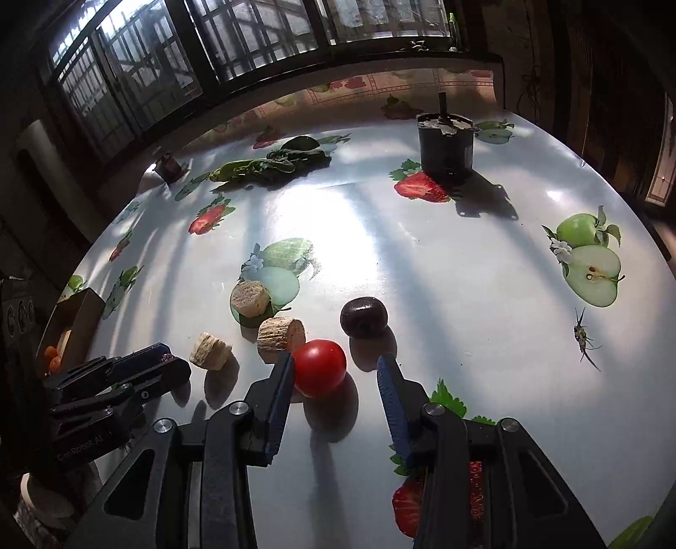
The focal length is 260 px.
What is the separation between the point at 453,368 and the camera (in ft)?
0.410

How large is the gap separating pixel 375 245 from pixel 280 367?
12.6cm

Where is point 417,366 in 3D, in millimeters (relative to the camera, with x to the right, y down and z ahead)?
(45, 40, 131)

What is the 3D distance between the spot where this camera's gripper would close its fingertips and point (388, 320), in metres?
0.044

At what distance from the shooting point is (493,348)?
4.88 inches

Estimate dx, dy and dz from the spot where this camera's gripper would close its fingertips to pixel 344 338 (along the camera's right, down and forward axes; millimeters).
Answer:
(5, -8, 25)

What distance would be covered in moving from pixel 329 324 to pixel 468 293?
0.299 feet

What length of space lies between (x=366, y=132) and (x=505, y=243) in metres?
0.289

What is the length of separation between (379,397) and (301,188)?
0.774ft

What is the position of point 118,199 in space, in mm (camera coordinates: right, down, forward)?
(-1542, -658, 1294)

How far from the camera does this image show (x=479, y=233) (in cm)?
17.5

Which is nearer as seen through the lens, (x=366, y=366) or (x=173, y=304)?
(x=366, y=366)

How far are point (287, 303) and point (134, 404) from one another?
0.405ft

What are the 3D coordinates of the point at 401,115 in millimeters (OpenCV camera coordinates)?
(118, -309, 367)

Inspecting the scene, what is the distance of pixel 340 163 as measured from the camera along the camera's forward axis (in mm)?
294

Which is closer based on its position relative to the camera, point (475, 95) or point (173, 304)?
point (173, 304)

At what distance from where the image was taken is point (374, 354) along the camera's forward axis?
0.142m

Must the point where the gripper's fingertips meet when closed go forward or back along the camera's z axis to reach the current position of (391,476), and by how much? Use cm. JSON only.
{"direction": "back", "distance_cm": 2.9}

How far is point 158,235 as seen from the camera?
324 millimetres

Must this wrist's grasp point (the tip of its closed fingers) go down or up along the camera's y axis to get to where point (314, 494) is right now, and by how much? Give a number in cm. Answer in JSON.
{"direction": "down", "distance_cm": 6.7}

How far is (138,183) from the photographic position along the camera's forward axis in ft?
3.988

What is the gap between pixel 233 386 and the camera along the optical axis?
15.1 cm

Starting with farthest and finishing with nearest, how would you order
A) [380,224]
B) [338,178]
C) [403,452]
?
[338,178] → [380,224] → [403,452]

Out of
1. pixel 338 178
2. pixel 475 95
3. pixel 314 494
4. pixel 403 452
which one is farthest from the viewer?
pixel 475 95

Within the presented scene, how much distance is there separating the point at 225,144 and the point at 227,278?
1.518 feet

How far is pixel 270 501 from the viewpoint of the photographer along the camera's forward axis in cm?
10.2

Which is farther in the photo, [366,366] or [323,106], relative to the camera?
[323,106]
